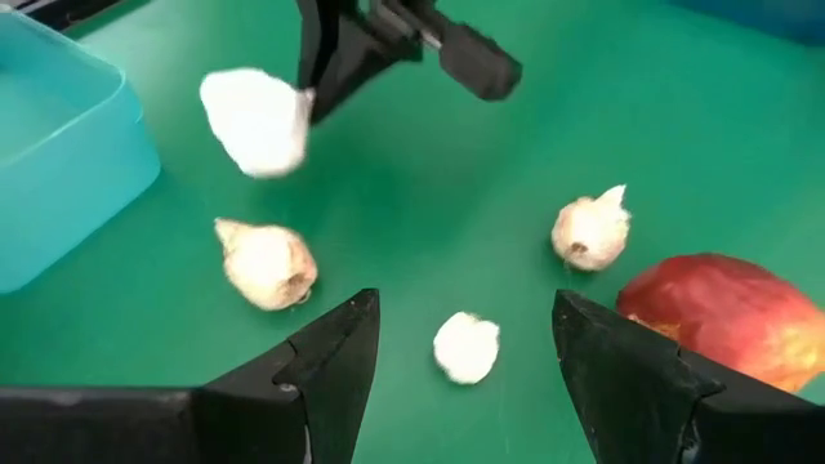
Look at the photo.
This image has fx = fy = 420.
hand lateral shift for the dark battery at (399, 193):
Not in the image
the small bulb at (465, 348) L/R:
Right
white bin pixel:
No white bin visible
